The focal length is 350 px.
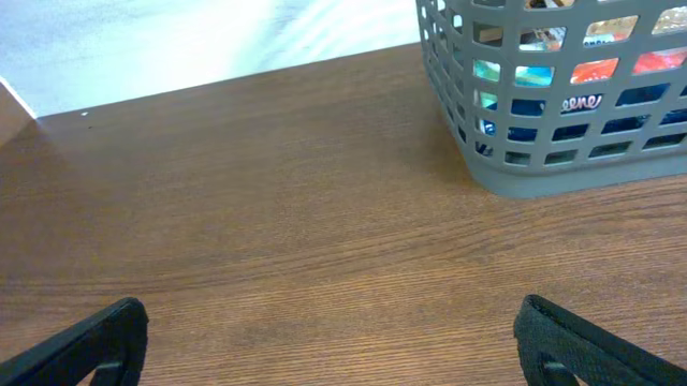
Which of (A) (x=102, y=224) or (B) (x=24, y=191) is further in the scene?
(B) (x=24, y=191)

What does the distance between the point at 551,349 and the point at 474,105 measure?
207 millimetres

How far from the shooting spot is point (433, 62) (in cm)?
35.7

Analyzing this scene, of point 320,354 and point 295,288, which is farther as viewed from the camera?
point 295,288

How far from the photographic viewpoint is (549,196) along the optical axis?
0.289m

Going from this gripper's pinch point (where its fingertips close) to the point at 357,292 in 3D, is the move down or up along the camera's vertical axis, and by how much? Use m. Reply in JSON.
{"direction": "down", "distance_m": 0.038}

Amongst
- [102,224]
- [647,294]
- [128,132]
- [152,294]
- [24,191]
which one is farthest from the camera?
[128,132]

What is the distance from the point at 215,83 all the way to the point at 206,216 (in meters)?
0.332

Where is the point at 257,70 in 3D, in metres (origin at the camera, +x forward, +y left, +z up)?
(0.587, 0.148, 0.209)

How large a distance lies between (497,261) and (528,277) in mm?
23

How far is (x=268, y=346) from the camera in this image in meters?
0.237

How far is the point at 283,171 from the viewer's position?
1.240 feet

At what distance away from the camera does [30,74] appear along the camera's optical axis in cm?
56.8

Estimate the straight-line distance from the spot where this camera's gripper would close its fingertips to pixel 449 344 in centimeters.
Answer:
15.1

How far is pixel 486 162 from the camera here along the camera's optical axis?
11.10 inches

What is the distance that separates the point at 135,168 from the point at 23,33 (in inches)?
12.84

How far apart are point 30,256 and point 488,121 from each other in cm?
44.9

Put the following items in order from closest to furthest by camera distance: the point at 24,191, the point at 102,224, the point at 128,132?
the point at 102,224 < the point at 24,191 < the point at 128,132

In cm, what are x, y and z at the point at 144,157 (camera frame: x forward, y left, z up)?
(45.1, 26.1, 4.8)

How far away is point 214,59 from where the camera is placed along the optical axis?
0.571 m

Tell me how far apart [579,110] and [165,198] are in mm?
384

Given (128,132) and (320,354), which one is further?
(128,132)

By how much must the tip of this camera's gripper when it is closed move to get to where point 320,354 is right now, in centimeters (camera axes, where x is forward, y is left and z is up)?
(13.2, 1.5, -7.1)

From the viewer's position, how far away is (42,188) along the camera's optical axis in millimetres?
440

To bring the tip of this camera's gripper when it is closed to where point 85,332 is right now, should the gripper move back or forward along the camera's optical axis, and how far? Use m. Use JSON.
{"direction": "back", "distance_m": 0.025}

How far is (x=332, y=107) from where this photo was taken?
0.460 meters

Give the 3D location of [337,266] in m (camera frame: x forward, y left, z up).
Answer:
(0.275, 0.006, -0.057)
